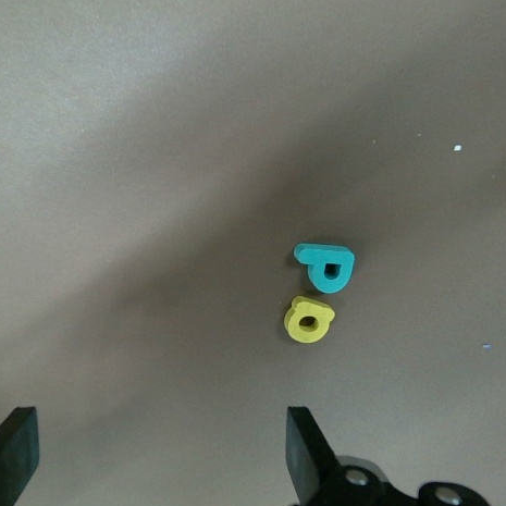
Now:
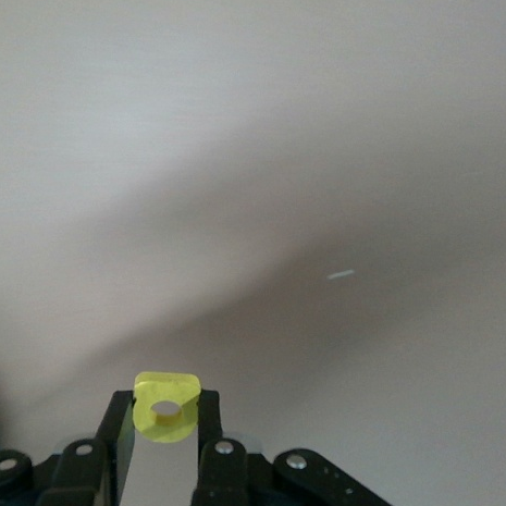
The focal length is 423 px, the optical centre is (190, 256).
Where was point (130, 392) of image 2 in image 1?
[35, 415]
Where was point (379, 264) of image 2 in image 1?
[288, 245]
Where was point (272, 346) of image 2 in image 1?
[197, 333]
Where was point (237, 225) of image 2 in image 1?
[142, 224]
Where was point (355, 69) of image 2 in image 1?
[236, 52]
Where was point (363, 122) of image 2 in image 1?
[253, 106]
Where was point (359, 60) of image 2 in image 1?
[239, 42]
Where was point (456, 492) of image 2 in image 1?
[386, 437]
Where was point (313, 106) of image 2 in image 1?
[199, 95]
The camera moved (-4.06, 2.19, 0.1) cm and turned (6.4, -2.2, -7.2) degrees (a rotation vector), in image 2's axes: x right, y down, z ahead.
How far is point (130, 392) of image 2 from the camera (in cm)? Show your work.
Same point in image 1: (35, 415)
Lens distortion: small
Without the rotation = (35, 415) rotated by (-6.4, 2.2, 7.2) degrees = (24, 448)
Disparity in x = 24 − 130 = -106 px
Pixels from centre = 24 − 190 = -166 px
Depth = (focal length × move right − pixels from centre × move ahead) ÷ disparity = (423 × (-4.06) − (-166) × 0.1) ÷ (-106) = (-1717.38 − (-16.6)) ÷ (-106) = -1700.78 ÷ (-106) = 16.0 cm
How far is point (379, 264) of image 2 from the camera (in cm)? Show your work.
Same point in image 1: (288, 245)
Lens distortion: small
Without the rotation = (288, 245) rotated by (-6.4, 2.2, 7.2) degrees = (303, 306)
Disparity in x = 303 − 379 = -76 px
Pixels from centre = 303 − 190 = 113 px
Depth = (focal length × move right − pixels from centre × move ahead) ÷ disparity = (423 × (-4.06) − 113 × 0.1) ÷ (-76) = (-1717.38 − 11.3) ÷ (-76) = -1728.68 ÷ (-76) = 22.7 cm
